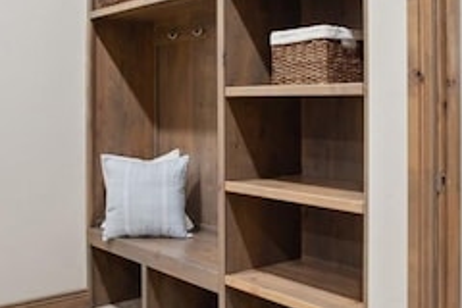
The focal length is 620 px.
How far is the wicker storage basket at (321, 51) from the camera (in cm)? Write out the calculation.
Edge pixels: (269, 56), (361, 52)
Physical size ≈ 32.5 cm
Apparent size = √((361 − 269)² + (56 − 52)²) = 92 px
Distance from the camera = focal length × physical size / apparent size = 620 × 32.5 / 92 = 219.0 cm
